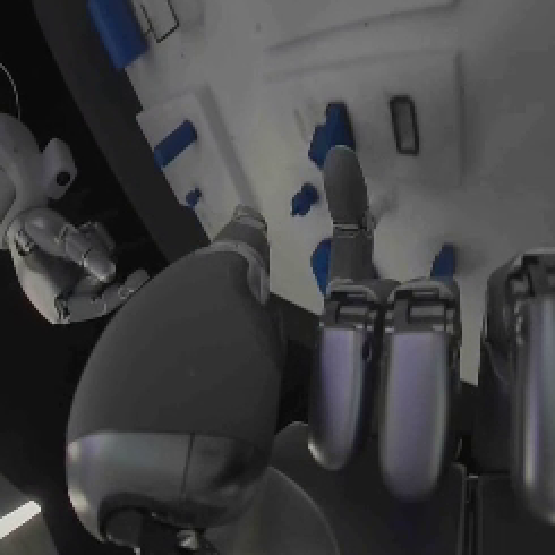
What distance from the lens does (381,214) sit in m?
0.174

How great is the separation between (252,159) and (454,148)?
16.0 cm

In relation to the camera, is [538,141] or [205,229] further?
[205,229]

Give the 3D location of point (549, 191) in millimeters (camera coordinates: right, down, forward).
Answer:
(118, -28, 97)

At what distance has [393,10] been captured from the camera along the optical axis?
0.309 ft

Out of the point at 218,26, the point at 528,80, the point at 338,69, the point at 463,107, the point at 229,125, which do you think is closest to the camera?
the point at 528,80

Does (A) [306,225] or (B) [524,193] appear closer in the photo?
(B) [524,193]

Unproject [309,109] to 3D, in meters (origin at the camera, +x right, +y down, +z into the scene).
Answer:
(0.017, -0.074, 0.156)

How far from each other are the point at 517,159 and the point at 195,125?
228 mm

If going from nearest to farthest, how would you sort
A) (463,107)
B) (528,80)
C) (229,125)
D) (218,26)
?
1. (528,80)
2. (463,107)
3. (218,26)
4. (229,125)

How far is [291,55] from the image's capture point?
0.494 feet

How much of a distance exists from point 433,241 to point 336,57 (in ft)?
0.327

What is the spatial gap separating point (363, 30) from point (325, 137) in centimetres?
4.5

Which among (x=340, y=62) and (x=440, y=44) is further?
(x=340, y=62)

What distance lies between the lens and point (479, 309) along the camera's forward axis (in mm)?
165

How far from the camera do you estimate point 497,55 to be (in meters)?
0.083

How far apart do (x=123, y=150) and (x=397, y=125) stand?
0.501 metres

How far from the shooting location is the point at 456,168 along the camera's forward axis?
0.386 ft

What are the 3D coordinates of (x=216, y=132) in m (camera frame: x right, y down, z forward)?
(-0.050, -0.092, 0.230)

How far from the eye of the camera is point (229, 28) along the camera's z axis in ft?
0.543

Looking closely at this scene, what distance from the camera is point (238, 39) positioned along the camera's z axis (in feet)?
0.547

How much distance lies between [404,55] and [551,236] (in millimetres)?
98

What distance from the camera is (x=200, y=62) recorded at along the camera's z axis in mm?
204
